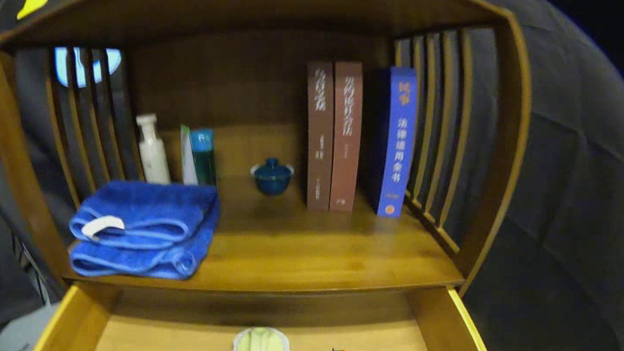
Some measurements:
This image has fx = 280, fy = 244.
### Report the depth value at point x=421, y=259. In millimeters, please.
342

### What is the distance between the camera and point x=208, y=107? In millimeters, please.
526

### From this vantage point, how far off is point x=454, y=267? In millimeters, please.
324

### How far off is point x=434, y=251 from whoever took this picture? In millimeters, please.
359

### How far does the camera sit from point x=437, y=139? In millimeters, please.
393

